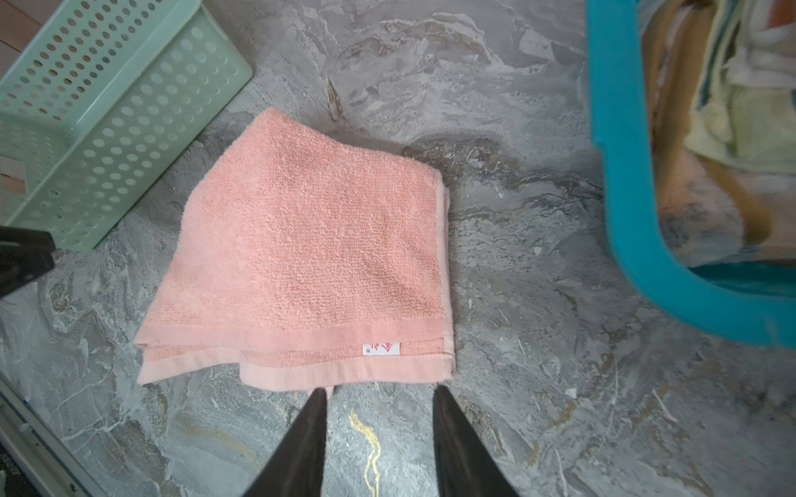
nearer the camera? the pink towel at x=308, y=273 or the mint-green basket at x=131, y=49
the pink towel
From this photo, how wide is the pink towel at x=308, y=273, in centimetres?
23.2 centimetres
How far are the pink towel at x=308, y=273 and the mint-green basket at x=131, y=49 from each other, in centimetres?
49.8 centimetres
